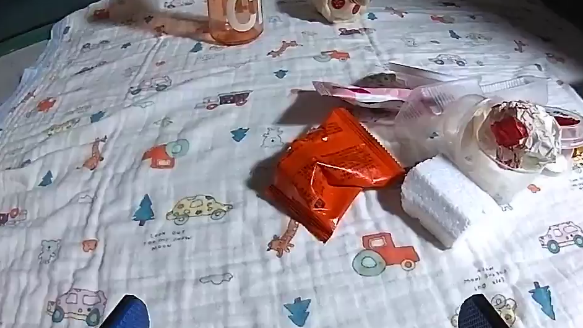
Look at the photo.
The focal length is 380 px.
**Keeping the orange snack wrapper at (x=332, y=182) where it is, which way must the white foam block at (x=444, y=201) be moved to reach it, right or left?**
left

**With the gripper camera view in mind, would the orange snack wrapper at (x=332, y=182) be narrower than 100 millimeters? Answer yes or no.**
Yes

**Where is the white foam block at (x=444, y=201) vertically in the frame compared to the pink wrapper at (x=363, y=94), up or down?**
down

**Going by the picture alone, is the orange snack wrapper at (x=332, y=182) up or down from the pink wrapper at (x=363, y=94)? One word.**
down

